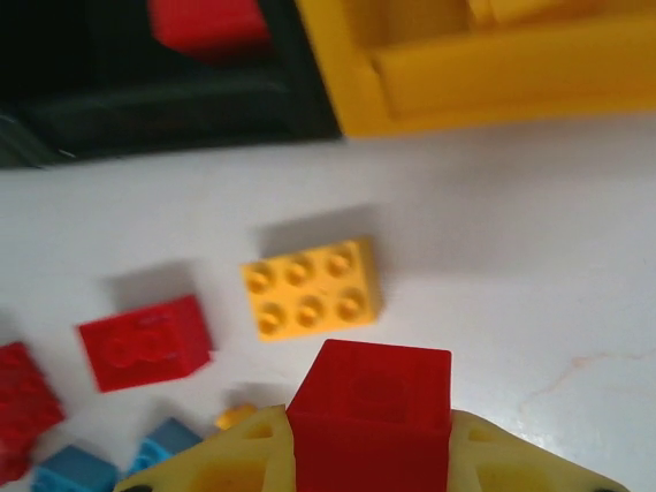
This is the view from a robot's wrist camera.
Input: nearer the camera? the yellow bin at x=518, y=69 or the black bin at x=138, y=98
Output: The yellow bin.
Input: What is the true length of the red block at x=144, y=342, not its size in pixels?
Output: 5.2 cm.
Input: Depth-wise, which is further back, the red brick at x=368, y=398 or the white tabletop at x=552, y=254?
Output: The white tabletop.
